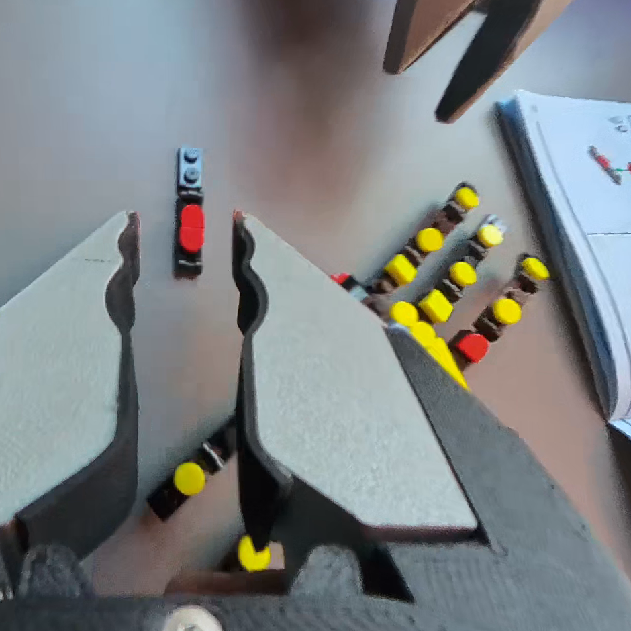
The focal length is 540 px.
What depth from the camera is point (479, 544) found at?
2.80 inches

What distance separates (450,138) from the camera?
0.769 feet

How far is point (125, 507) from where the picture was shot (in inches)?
2.90

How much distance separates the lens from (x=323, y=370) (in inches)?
3.51

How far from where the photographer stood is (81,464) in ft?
0.217

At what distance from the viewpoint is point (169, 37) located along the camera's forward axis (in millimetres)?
189

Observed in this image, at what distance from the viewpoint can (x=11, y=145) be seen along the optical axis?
15.3 cm

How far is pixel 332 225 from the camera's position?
0.198m

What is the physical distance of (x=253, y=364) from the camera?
88mm
